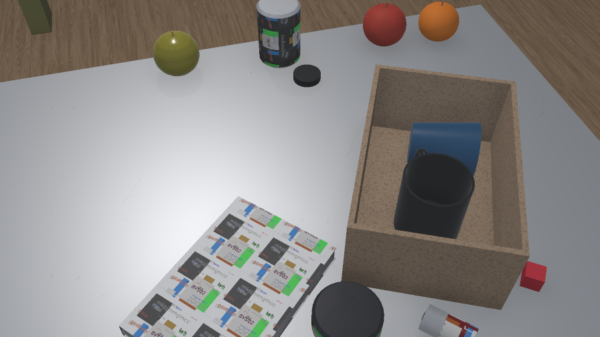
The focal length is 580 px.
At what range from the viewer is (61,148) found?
90.6 cm

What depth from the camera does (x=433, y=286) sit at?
71.3 cm

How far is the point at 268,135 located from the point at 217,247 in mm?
237

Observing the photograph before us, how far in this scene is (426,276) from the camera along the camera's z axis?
27.54 inches

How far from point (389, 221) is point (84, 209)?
42.9 cm

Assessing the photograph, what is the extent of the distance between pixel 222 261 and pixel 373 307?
197 millimetres

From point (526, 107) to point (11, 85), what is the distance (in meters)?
0.87

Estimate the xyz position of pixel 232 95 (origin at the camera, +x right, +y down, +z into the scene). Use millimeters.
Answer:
(-114, -123, 988)

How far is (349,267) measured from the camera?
2.356 ft

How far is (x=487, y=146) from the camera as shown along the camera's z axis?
907mm

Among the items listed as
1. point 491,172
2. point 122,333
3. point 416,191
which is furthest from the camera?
point 491,172

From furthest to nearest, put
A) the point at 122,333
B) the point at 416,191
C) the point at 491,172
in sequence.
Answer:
the point at 491,172
the point at 416,191
the point at 122,333

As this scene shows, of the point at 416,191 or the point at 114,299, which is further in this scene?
the point at 416,191

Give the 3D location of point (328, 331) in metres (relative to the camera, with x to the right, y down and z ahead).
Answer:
(0.032, 0.186, 0.664)

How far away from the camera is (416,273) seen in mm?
699

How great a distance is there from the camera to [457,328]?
0.67 m

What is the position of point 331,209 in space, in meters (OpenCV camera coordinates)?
(0.044, 0.058, 0.826)

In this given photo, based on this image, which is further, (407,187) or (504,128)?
(504,128)

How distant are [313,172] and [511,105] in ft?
0.96

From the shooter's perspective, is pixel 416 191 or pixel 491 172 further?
pixel 491 172

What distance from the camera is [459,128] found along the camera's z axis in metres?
0.82

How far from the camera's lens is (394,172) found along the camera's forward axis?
0.87 m

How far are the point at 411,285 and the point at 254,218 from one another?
223 mm
